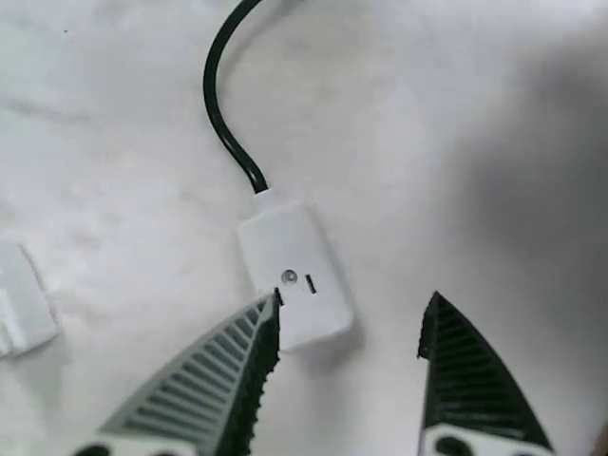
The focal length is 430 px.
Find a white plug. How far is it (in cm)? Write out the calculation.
Pixel: (283, 246)
Endpoints: (262, 193), (319, 340)
Size in pixels = √((319 - 262)² + (340 - 193)²) = 158 px
Physical size ≈ 5.8 cm
Depth = focal length × physical size / size in pixels = 430 × 5.8 / 158 = 15.8 cm
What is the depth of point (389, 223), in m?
0.16
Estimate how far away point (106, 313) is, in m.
0.18
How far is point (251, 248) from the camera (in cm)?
15.5
